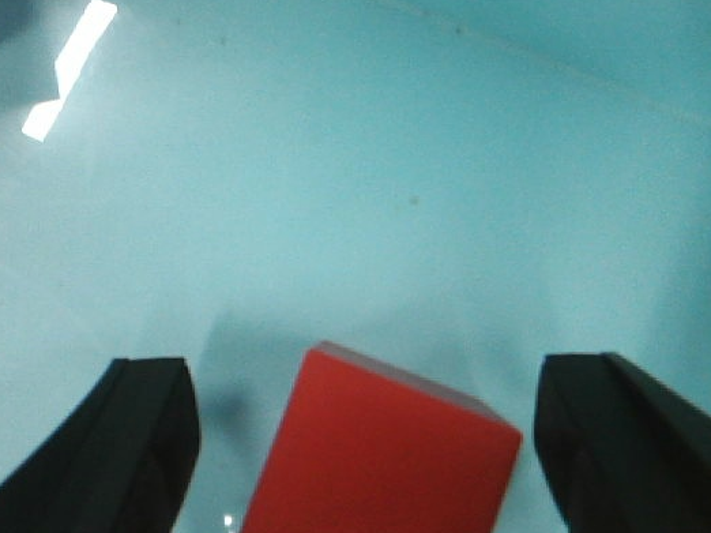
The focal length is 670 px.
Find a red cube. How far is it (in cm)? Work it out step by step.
Location: (388, 466)
Endpoints: (269, 452), (490, 530)
Size in pixels = √((490 − 269)² + (530 − 452)²) = 234 px
True size ≈ 3.8 cm
Depth = focal length × true size ÷ size in pixels = 670 × 3.8 ÷ 234 = 10.9 cm
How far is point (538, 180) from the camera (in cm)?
15.5
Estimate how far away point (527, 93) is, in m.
0.16
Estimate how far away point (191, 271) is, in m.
0.15
